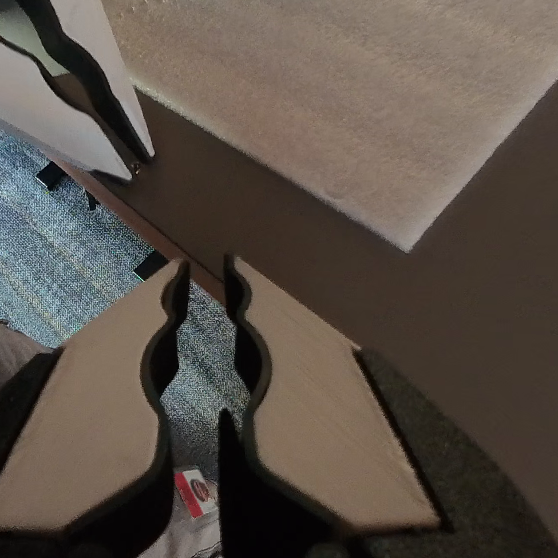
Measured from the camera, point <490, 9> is 20 centimetres away.
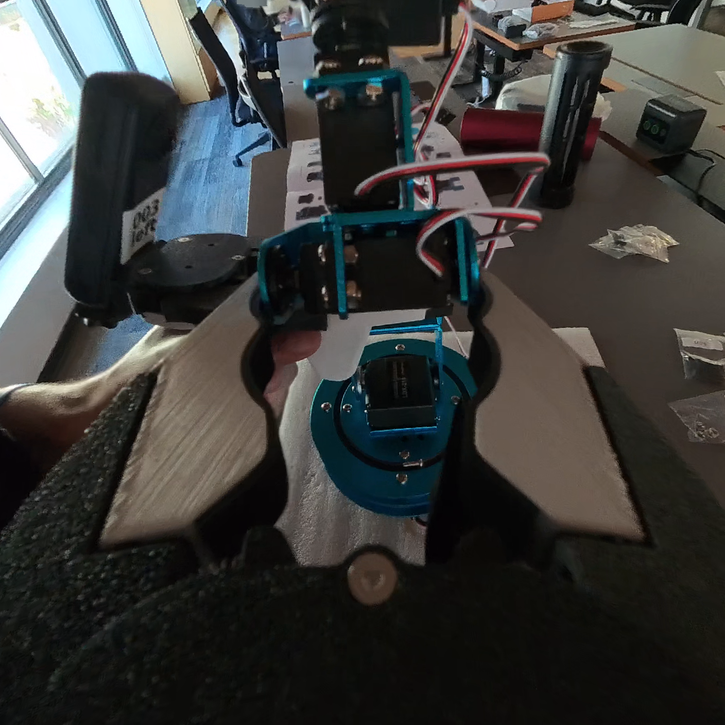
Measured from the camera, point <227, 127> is 370 centimetres away.
